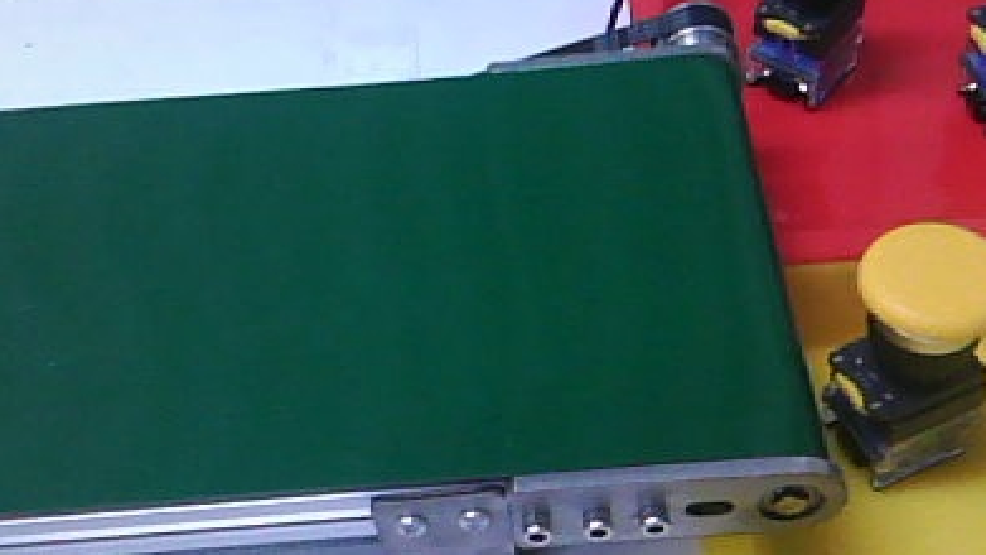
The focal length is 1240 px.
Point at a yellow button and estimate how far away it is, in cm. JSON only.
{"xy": [934, 278], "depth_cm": 31.4}
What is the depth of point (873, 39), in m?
0.488
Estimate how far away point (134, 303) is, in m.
0.337
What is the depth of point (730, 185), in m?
0.351
